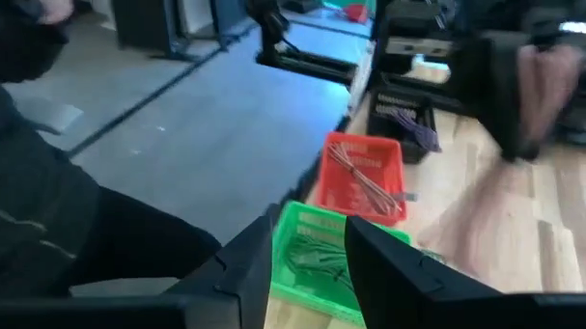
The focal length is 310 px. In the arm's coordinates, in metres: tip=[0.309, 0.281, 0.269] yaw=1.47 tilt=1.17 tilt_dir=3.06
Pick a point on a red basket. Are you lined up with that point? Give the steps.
Red basket: pixel (340, 197)
Going straight down, the gripper lands: below the image
Error right in the image ≈ 0.065 m
Error up in the image ≈ 0.248 m
Image right, in the arm's axes = (cos(yaw), sin(yaw)) = (cos(1.47), sin(1.47)) = (0.101, 0.995)
Image up, in the arm's axes = (-sin(yaw), cos(yaw)) = (-0.995, 0.101)
Move = error right * image right + error up * image up = 0.065 * (0.101, 0.995) + 0.248 * (-0.995, 0.101) = (-0.240, 0.090) m
New position = tip + move = (0.309, 0.281) + (-0.240, 0.090) = (0.069, 0.371) m
Length of the move = sqrt((-0.240)^2 + 0.090^2) = 0.256 m
Lined up (within 0.02 m)? 0.256 >= 0.02, so no
